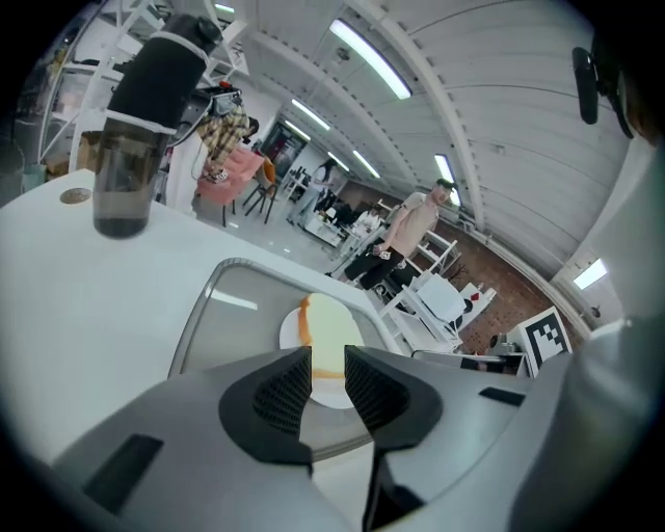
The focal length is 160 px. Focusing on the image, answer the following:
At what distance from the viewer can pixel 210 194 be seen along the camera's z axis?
4.418ft

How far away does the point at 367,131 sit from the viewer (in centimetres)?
317.3

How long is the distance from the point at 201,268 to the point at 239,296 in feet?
0.222

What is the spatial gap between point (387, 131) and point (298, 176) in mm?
3317

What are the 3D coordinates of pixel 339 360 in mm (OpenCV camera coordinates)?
(10, 113, 175)

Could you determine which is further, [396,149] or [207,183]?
[396,149]

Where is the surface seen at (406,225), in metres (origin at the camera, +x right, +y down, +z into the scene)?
(0.760, -0.413, 1.466)

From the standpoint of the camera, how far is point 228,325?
15.1 centimetres

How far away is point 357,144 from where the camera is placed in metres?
4.240

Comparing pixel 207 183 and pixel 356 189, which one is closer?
pixel 207 183

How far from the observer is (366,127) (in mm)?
2790

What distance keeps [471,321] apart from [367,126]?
4447 millimetres

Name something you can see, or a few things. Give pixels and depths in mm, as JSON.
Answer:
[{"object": "bread", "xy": [329, 333], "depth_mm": 203}]

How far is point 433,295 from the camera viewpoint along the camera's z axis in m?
1.147

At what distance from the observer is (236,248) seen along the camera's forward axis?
26.6 centimetres

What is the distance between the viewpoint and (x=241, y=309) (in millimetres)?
181

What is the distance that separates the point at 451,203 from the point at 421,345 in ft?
12.313

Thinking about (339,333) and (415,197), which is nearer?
(339,333)
